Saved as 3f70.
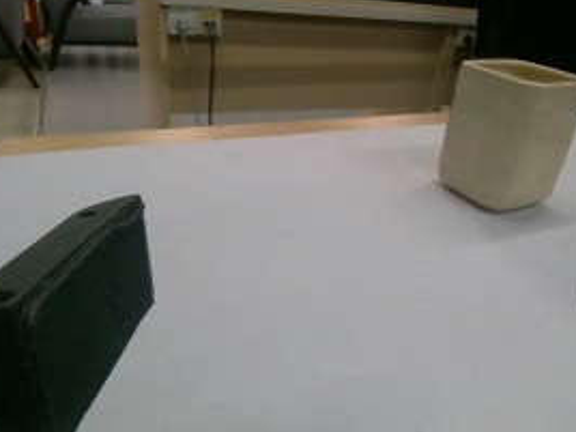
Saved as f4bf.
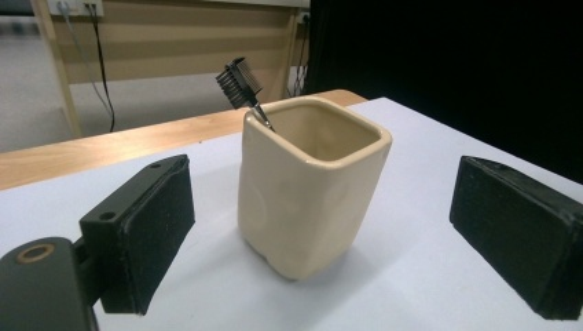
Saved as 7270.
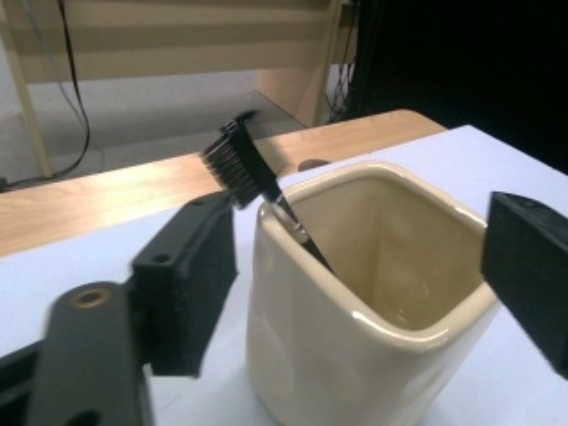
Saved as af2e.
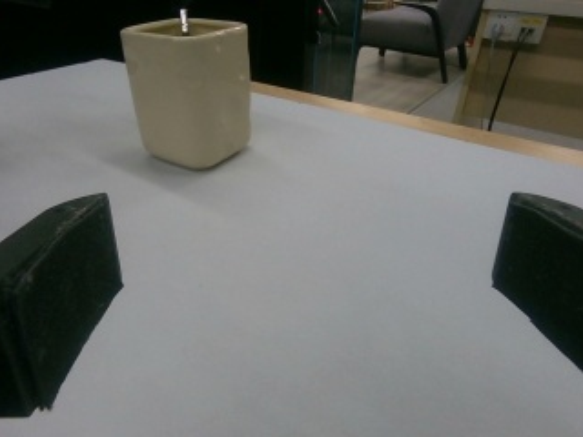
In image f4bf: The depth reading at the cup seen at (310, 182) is 16.7 centimeters.
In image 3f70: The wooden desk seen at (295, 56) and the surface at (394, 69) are 45.8 centimeters apart.
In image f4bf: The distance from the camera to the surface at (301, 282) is 22.5 centimeters.
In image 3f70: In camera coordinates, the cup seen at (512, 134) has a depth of 33.7 centimeters.
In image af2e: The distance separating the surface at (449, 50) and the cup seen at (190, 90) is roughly 360.1 centimeters.
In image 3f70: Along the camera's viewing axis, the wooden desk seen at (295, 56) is 172.5 centimeters out.
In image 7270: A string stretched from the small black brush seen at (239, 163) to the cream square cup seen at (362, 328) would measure 5.8 centimeters.
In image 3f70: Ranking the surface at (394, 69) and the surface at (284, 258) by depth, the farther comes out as the surface at (394, 69).
